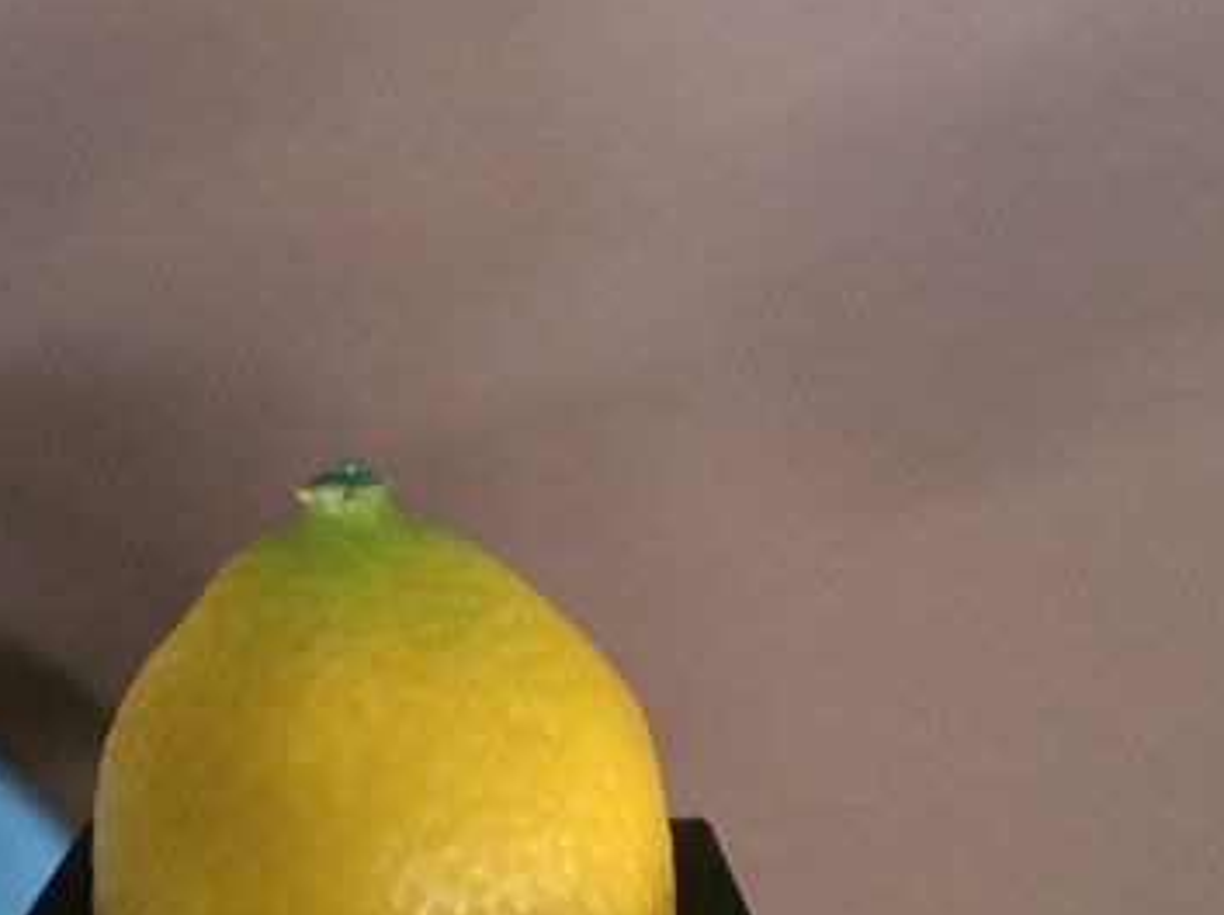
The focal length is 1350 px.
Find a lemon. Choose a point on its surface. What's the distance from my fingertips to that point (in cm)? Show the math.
Where the fingertips would meet: pixel (401, 868), depth ≈ 16.4 cm
Lemon: pixel (386, 868), depth ≈ 10.8 cm
Ahead = object depth - fingertip depth = 10.8 - 16.4 = -5.6 cm
Right of the fingertips ≈ 0.3 cm
Down from the fingertips ≈ -2.1 cm
Straight-line distance = √(ahead² + right² + down²) = √((-5.6)² + 0.3² + (-2.1)²) = 6.0 cm
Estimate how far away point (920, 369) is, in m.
0.28
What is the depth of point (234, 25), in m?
0.25
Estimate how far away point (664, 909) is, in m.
0.12
